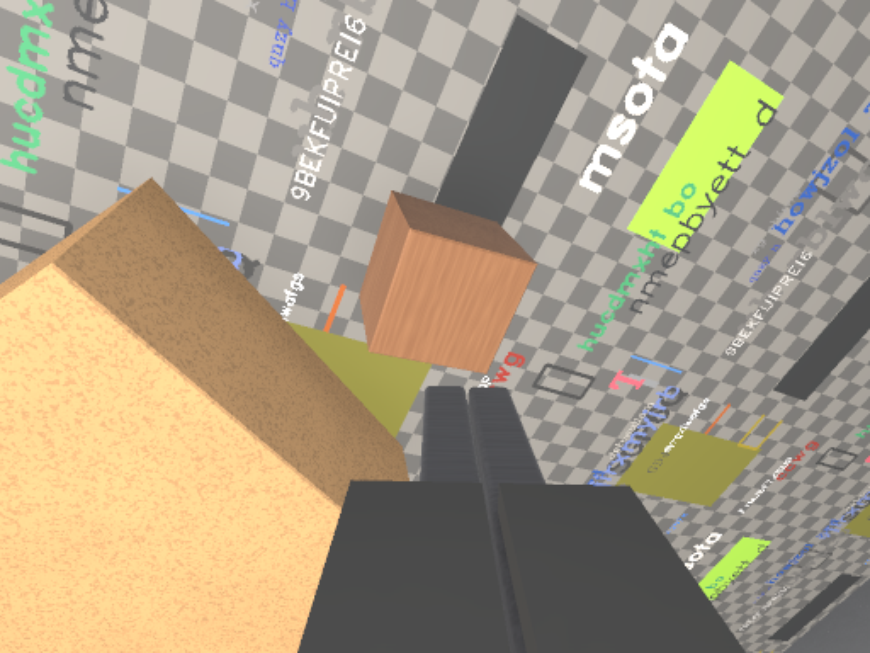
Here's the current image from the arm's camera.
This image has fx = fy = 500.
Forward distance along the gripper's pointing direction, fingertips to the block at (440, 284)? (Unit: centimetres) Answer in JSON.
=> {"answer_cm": 6.1}
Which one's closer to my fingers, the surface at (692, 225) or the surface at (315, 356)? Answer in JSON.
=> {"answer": "surface at (315, 356)"}
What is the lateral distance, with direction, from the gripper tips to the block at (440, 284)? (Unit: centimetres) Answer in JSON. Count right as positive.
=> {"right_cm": -0.7}
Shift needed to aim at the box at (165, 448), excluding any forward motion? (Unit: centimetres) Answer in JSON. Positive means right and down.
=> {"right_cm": -9.5, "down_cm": 1.8}
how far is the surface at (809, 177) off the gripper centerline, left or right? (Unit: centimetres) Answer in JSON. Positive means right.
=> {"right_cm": 19.2}
